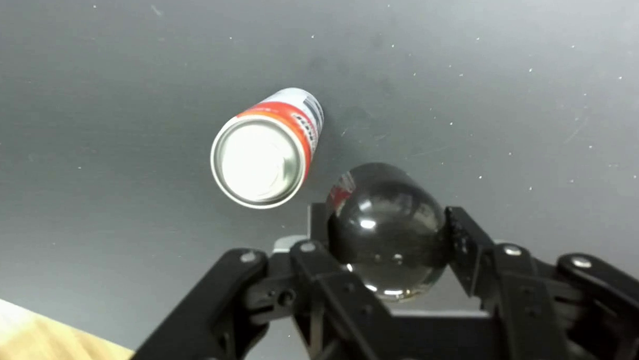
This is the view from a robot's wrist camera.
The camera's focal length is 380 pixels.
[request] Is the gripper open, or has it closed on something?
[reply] Closed on a dark, shiny object
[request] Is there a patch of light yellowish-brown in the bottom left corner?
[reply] Yes, there is.
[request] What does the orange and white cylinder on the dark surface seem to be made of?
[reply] It seems to be made of metal.
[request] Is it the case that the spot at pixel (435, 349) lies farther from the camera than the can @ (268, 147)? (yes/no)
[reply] No.
